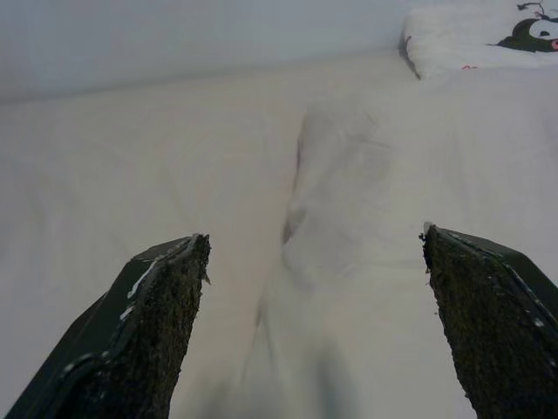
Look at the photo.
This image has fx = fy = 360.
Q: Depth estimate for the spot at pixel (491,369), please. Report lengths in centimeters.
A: 7.3 cm
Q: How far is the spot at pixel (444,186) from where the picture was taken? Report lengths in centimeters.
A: 28.6 cm
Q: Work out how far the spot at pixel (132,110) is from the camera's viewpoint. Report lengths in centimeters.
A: 77.8 cm
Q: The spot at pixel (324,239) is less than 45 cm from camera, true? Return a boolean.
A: true
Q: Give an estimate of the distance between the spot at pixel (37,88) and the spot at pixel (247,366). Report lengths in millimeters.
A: 893 mm
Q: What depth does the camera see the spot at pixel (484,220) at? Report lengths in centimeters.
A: 26.0 cm
